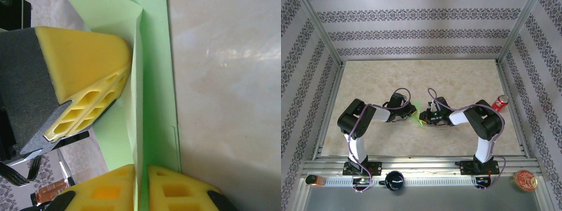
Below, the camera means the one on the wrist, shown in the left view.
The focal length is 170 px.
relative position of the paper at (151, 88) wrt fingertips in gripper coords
5 mm right, 44 mm up and 11 mm forward in the hand's frame.

